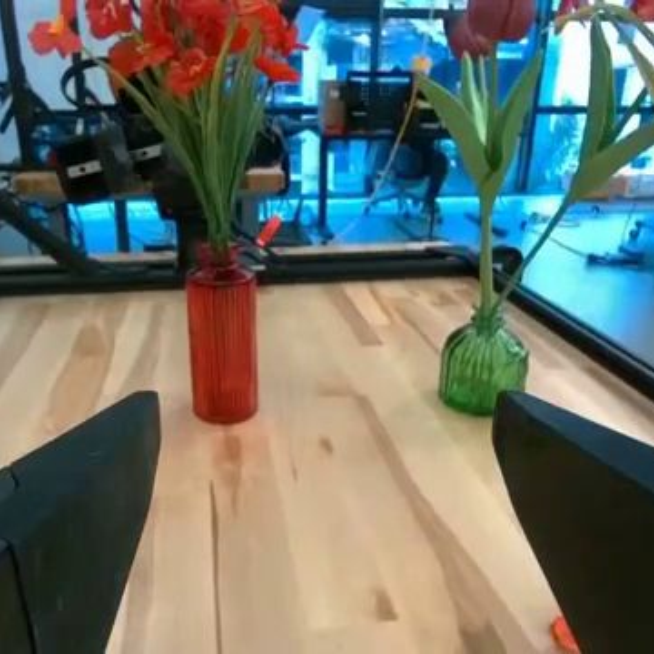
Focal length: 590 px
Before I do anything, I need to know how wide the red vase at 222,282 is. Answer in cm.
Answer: Probably around 4.8 centimeters.
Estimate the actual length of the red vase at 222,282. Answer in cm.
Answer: close to 12.9 centimeters
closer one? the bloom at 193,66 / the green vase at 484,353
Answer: I'd say the bloom.
